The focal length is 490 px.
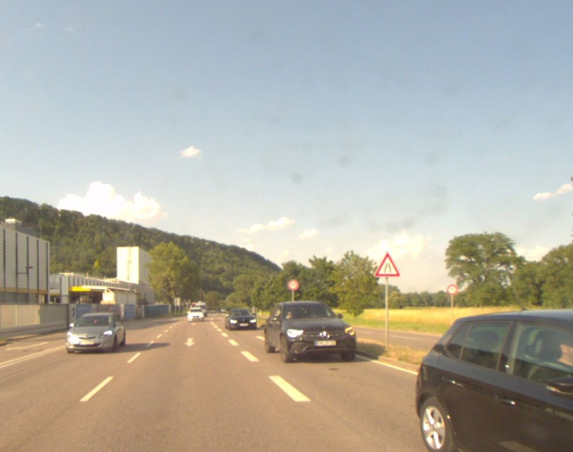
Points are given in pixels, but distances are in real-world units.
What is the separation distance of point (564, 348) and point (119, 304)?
58.9 metres

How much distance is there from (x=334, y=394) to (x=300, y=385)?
122cm

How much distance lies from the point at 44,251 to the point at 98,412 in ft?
161

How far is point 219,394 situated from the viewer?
878cm

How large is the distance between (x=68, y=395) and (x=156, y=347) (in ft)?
36.2

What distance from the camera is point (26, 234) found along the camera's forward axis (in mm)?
45805

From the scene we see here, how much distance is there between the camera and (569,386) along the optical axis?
4.49m

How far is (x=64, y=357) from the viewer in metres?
15.4

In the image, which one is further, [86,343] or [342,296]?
[342,296]

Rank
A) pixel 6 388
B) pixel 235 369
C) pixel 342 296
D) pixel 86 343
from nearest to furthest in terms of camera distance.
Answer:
1. pixel 6 388
2. pixel 235 369
3. pixel 86 343
4. pixel 342 296

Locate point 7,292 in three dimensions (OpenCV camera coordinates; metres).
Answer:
(-26.03, 5.79, 40.69)

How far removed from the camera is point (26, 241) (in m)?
45.6

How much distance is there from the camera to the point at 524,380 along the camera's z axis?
4223 millimetres

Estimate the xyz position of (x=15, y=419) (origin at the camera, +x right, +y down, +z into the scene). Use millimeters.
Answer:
(-4196, 2930, 6471)

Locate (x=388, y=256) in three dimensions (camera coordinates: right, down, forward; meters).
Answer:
(2.82, 1.01, 15.47)

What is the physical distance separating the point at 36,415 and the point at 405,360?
888 centimetres

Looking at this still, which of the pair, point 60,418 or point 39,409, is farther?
point 39,409

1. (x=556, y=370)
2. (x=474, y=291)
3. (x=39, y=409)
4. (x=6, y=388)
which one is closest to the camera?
(x=556, y=370)

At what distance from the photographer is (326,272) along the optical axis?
78.8 m

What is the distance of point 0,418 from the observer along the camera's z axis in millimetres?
6437

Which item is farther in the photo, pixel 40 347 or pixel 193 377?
pixel 40 347

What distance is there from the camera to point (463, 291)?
101 feet

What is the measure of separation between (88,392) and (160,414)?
2736 mm
